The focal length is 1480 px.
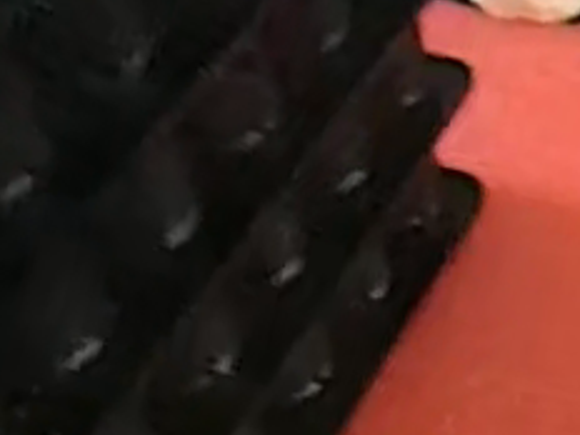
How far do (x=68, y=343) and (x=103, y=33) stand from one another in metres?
0.048

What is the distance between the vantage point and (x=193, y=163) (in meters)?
0.255

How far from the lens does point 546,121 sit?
36.1 centimetres

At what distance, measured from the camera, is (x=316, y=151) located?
28.7 centimetres

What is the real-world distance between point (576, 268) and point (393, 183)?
0.151 ft

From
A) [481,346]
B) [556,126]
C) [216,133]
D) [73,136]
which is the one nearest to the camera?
[73,136]

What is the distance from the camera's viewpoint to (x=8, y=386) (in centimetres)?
22.5

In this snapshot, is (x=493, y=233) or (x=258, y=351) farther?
(x=493, y=233)

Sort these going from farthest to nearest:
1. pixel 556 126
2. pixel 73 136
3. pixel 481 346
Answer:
pixel 556 126 > pixel 481 346 > pixel 73 136

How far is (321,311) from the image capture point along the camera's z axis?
30.0cm

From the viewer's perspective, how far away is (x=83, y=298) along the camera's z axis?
236 mm

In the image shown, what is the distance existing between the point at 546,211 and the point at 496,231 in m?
0.013

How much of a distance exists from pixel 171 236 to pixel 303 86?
43mm

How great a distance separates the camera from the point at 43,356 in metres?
0.230

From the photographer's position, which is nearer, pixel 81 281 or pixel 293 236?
pixel 81 281

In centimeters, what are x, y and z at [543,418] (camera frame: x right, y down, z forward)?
(5.1, 4.1, 29.5)

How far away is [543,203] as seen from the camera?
0.342 meters

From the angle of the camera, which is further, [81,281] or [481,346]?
[481,346]

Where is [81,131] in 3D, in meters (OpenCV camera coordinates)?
(-0.031, -0.013, 0.230)

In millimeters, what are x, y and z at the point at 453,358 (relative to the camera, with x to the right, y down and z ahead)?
(34, 30, 308)

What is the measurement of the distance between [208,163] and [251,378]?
45mm

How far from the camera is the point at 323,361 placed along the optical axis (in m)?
0.306

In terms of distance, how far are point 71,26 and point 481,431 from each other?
0.124m
